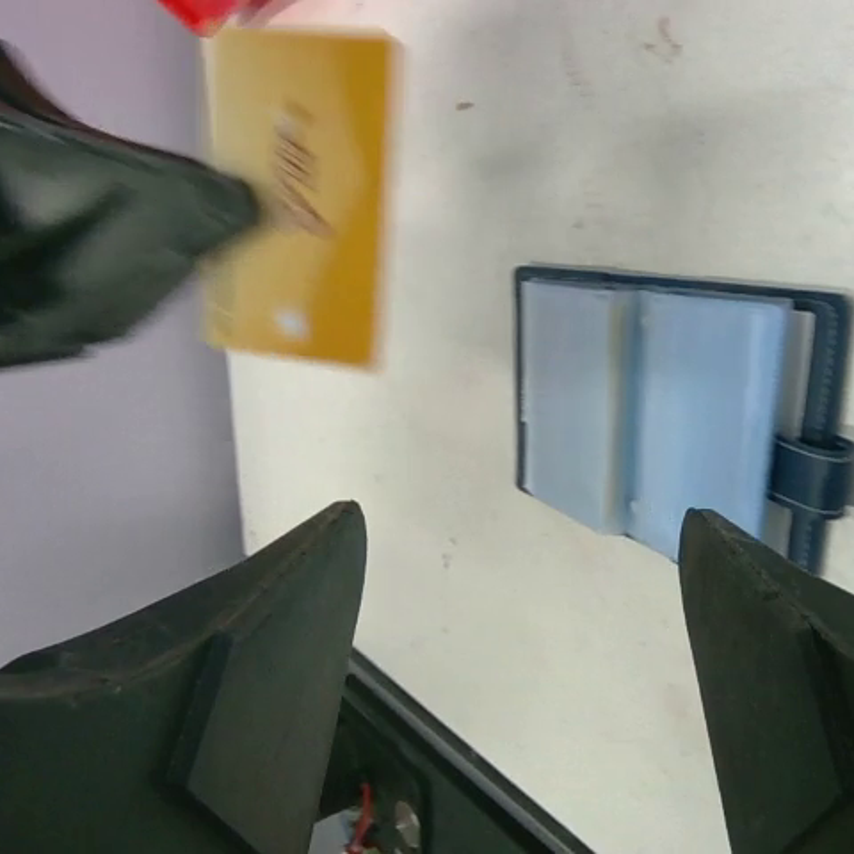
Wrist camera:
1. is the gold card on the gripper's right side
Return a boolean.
False
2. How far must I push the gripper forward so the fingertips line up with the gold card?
About 11.4 cm
